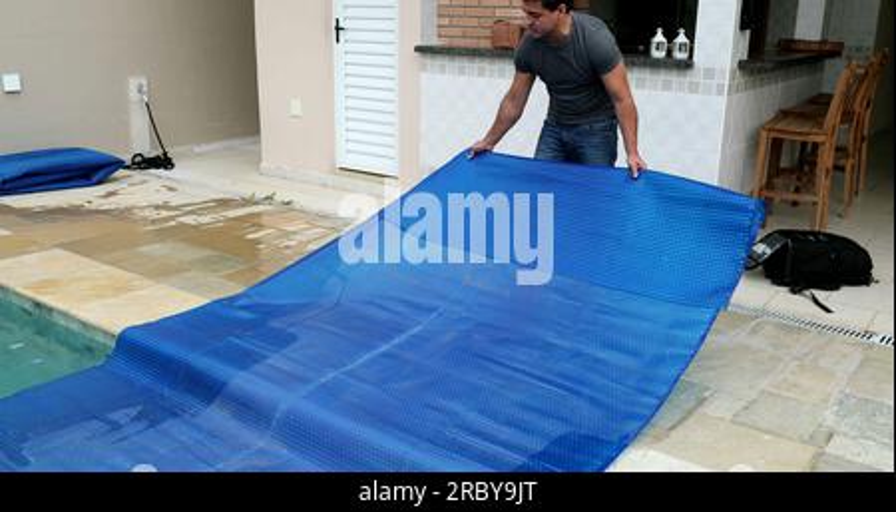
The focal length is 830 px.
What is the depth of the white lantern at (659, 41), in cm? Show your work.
Opposite edges: (660, 26), (658, 58)
Physical span ~ 17.6 cm
Span in the image = sqrt((660 - 658)**2 + (58 - 26)**2) = 32 px
Depth = focal length * physical span / span in the image = 830 * 17.6 / 32 = 456.5 cm
